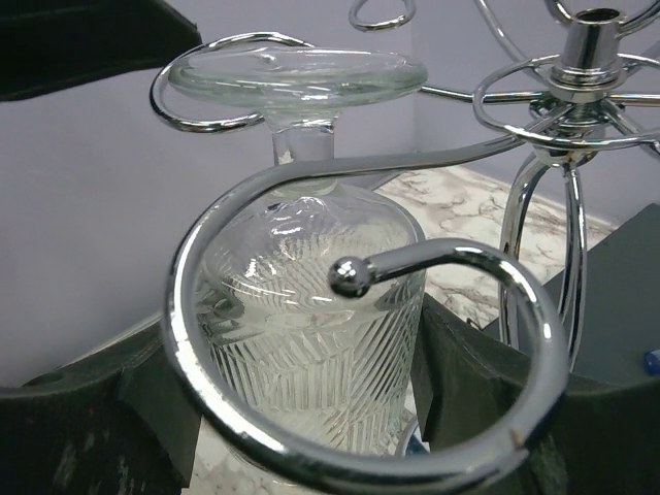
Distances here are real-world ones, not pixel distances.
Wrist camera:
I'd like to know the distance between pixel (37, 260) and pixel (500, 368).
52.1 centimetres.
Give the range difference of pixel (37, 260) relative to pixel (299, 259).
35.9 centimetres.
How far apart, point to point, are pixel (24, 318) and pixel (547, 269)?
62.1 centimetres.
